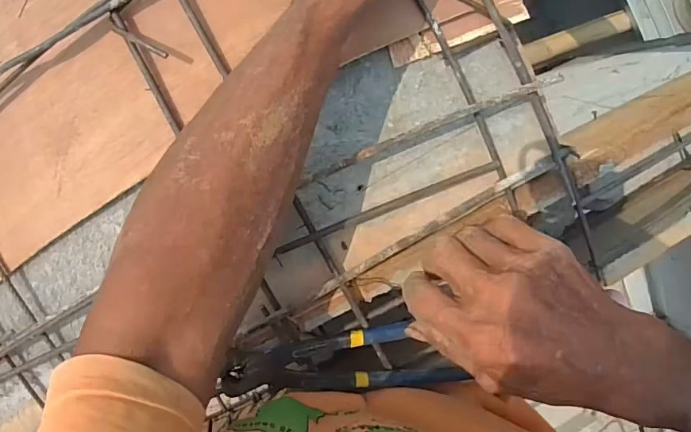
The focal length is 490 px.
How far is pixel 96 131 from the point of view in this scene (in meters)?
0.311

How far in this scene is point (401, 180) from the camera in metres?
0.347

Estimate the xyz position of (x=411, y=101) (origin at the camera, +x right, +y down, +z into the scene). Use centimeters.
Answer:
(4.7, -8.2, 33.9)

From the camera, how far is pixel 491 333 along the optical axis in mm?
217

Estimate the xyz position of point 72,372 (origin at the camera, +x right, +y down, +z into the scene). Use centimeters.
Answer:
(-12.3, 6.7, 18.5)

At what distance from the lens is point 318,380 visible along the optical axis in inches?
13.68

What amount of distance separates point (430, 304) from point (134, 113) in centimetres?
23.5

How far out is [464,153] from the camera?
34.5cm

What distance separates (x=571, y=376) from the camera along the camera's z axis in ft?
0.686

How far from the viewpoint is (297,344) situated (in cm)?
34.3

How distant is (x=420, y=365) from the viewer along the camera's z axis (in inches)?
14.35

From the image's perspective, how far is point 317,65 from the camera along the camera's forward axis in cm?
23.8

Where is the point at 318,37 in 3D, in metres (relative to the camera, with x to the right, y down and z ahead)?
(-0.013, -0.091, 0.234)
